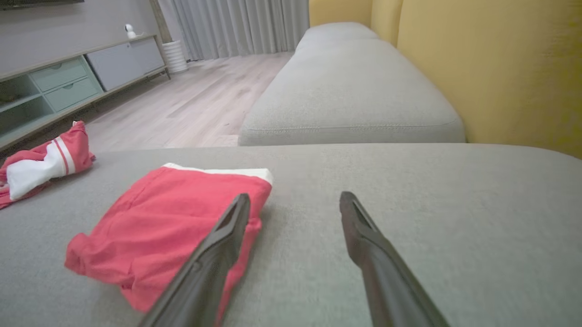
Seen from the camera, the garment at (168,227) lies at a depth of 20 centimetres.
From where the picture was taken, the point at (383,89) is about 60 centimetres away.
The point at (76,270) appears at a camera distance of 18 centimetres.
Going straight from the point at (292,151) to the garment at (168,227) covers 23 centimetres.
